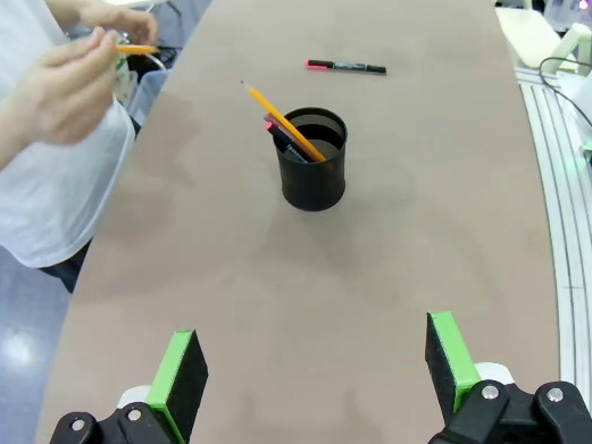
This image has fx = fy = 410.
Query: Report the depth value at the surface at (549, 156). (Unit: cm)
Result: 69.6 cm
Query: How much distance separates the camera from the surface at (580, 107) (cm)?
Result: 72.4 cm
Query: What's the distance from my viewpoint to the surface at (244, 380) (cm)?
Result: 42.1 cm
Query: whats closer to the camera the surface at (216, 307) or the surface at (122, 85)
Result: The surface at (216, 307)
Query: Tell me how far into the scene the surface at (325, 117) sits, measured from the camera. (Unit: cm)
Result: 47.1 cm
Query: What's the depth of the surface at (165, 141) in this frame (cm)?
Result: 59.3 cm
